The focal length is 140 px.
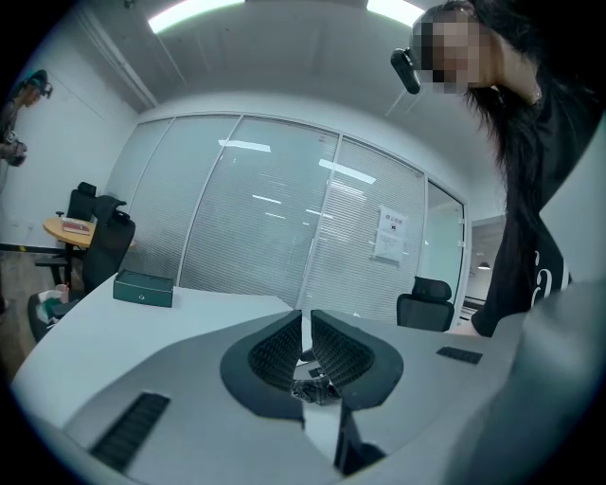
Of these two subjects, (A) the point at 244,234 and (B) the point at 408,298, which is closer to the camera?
(B) the point at 408,298

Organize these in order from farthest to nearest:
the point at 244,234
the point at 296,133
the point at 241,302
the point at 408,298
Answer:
1. the point at 296,133
2. the point at 244,234
3. the point at 408,298
4. the point at 241,302

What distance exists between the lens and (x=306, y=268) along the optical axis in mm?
1112

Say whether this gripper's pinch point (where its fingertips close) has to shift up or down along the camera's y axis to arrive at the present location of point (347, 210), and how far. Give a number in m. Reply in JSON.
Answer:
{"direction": "up", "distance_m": 0.325}

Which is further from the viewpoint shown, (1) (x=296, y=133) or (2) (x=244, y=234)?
(1) (x=296, y=133)

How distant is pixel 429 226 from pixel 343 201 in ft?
3.454

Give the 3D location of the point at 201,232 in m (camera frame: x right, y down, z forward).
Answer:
(-0.875, -0.085, 1.070)

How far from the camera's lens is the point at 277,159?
1.172 metres

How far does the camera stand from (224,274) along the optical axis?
1062mm

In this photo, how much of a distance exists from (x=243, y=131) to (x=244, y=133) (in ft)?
0.108

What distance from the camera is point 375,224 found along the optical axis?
1191 mm

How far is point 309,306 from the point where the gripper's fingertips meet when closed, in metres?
1.082

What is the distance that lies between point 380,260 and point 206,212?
156.8 cm

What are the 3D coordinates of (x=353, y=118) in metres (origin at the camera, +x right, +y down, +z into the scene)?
(0.569, -1.413, 1.284)

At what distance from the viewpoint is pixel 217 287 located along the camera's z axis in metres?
1.048

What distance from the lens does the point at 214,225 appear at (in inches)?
42.69

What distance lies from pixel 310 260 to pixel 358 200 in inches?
26.62

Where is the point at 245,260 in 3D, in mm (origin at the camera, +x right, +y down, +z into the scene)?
(-461, 147, 1086)

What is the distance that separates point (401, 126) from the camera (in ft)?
4.385

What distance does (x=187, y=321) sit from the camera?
1.279 feet

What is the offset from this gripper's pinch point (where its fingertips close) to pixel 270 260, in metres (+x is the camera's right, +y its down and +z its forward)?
(-0.271, 0.092, 0.991)

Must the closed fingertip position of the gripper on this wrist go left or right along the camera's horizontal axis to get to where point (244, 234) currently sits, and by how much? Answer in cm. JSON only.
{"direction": "left", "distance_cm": 48.2}

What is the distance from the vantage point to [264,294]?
3.532 ft

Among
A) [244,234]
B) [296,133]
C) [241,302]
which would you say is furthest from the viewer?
[296,133]

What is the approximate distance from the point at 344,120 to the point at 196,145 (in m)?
1.612

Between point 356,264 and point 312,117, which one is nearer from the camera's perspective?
point 356,264

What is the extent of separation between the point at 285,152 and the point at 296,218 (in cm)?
63.8
